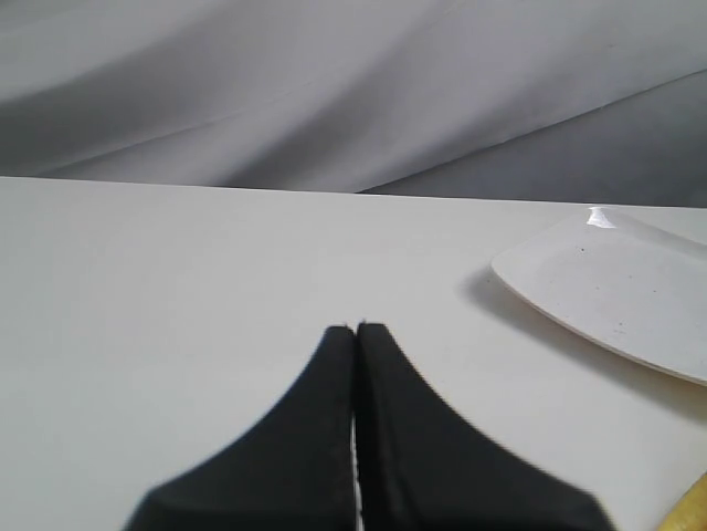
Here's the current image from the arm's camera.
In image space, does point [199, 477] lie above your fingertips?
No.

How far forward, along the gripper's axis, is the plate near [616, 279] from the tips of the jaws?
34.5 cm.

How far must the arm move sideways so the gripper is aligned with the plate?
Right by 23.5 cm.

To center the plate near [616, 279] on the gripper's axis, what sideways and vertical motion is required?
Right by 23.5 cm and down by 13.1 cm.

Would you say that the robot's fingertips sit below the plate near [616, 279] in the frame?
Yes.

